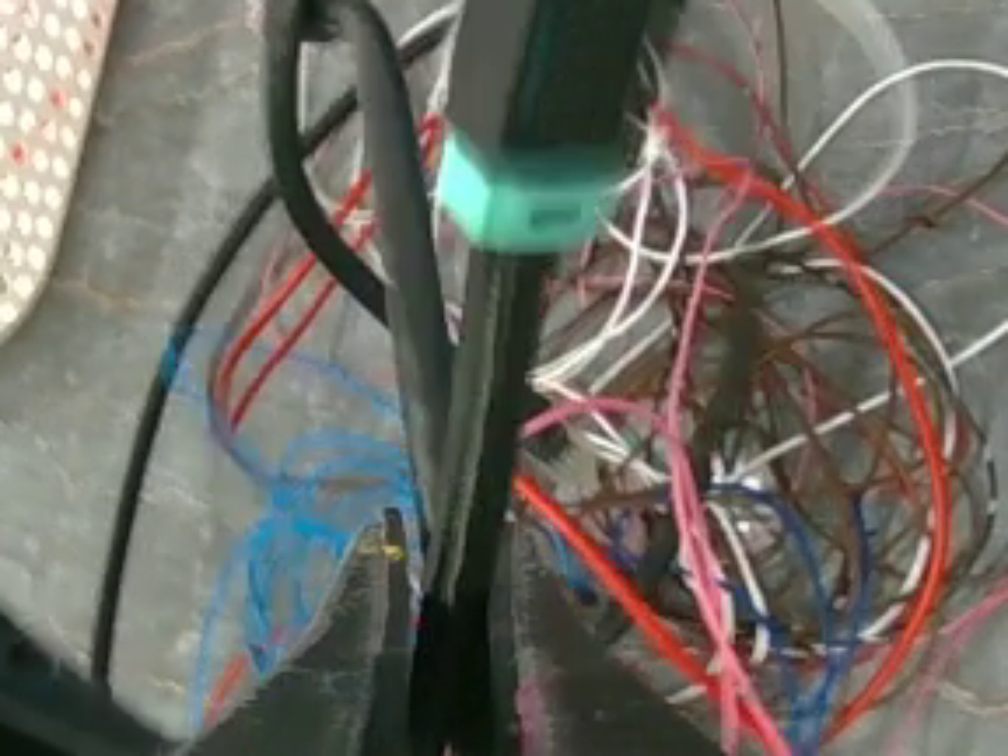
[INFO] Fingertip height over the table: 23.0 cm
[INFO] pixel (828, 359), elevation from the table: 0.0 cm
